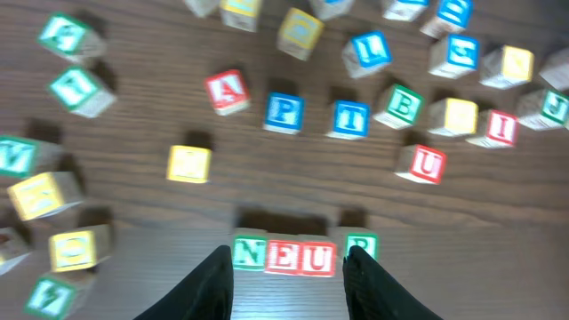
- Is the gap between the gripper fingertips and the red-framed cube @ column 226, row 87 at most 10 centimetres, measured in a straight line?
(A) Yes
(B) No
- (B)
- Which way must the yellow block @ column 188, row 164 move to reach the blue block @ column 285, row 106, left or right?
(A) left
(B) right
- (B)
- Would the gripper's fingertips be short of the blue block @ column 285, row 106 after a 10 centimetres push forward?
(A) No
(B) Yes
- (B)
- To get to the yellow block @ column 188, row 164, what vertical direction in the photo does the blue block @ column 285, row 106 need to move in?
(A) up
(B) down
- (B)
